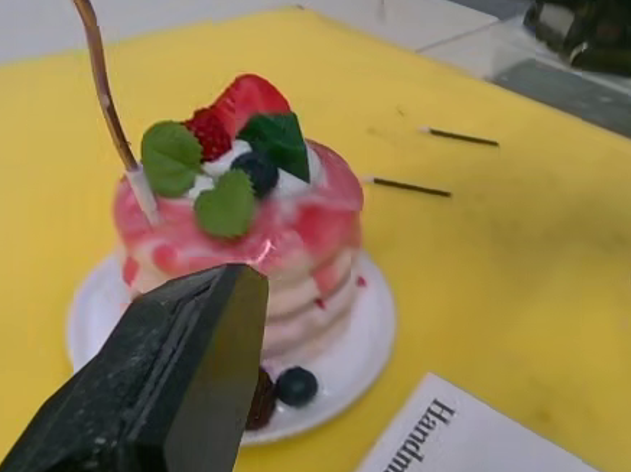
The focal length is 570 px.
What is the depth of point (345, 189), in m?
0.200
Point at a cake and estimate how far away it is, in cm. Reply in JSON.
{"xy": [250, 194], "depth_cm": 16.5}
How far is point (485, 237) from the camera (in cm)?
30.3
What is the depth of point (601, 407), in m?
0.225
